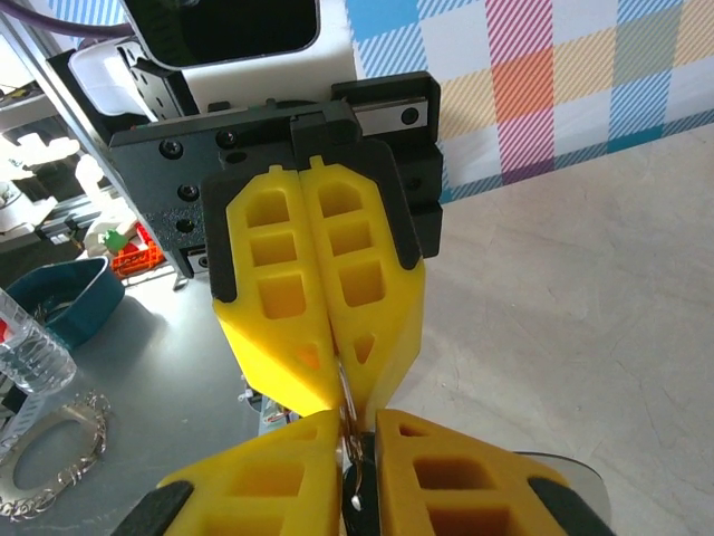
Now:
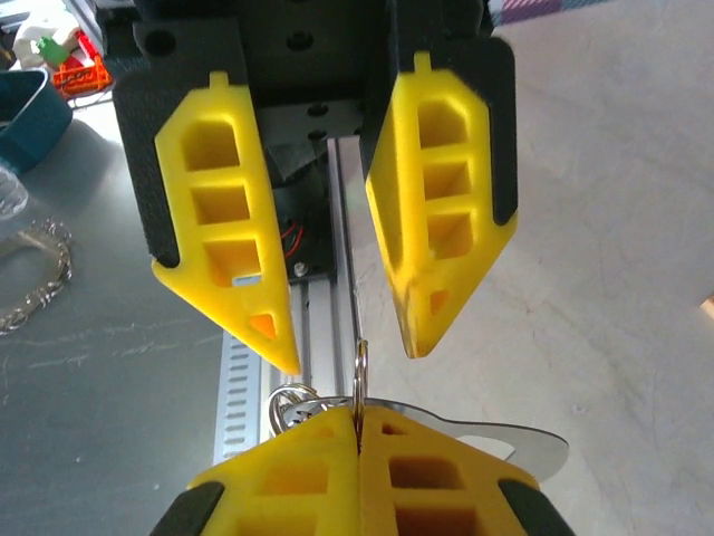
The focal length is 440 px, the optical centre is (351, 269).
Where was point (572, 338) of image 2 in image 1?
[635, 499]
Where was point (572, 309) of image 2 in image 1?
[627, 462]
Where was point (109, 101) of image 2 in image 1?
[158, 277]
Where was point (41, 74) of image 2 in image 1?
[103, 260]
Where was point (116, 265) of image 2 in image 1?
[149, 435]
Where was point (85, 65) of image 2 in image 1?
[140, 249]
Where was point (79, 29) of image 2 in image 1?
[137, 221]
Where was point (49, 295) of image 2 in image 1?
[81, 471]
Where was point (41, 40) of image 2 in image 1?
[107, 233]
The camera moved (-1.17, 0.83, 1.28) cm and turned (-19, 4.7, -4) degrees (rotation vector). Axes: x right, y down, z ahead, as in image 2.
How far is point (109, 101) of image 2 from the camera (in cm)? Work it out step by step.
Same point in image 1: (158, 277)
Lens distortion: small
With the camera's turn undone = (158, 277) rotated by (19, -4.7, 4) degrees = (105, 107)
Parallax in y = 107 - 101 = 6 px, too small to triangulate
Depth ≈ 68.9 cm
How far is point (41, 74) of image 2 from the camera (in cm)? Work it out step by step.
Same point in image 1: (103, 260)
Lens distortion: small
With the camera's turn undone = (103, 260) rotated by (19, -4.7, 4) degrees = (39, 81)
Parallax in y = 81 - 74 = 7 px, too small to triangulate
Depth ≈ 63.3 cm
